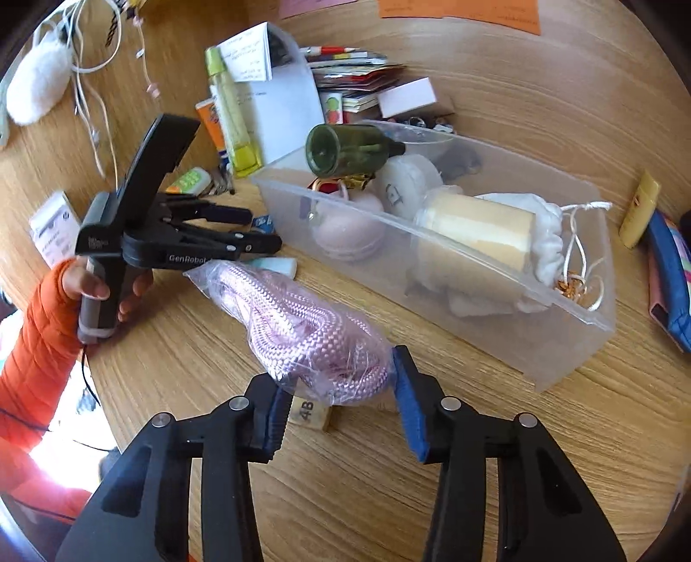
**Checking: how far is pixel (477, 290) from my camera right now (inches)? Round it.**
Its depth is about 5 inches.

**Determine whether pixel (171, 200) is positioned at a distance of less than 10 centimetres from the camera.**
Nope.

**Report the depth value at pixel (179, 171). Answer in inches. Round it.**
14 inches.

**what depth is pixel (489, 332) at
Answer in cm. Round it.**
The camera is 14 centimetres from pixel (489, 332).

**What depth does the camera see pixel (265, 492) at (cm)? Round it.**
11 centimetres from the camera.

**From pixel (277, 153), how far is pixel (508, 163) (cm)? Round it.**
Around 31 centimetres.

